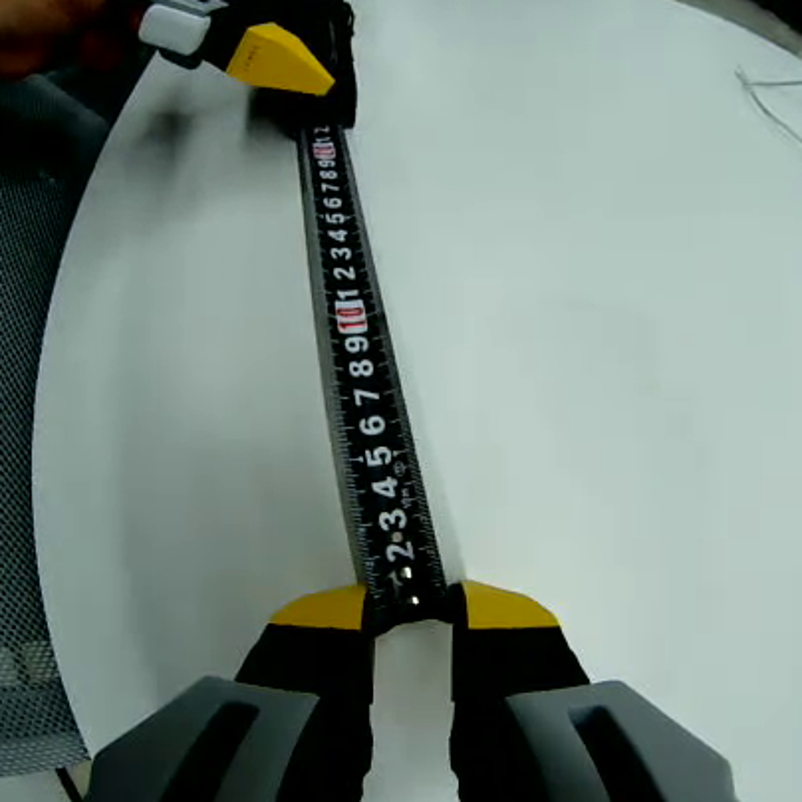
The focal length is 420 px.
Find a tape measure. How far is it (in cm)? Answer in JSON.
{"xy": [378, 467], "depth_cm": 11.7}
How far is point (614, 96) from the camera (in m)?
0.217
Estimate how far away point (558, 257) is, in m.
0.167
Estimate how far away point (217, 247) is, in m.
0.172
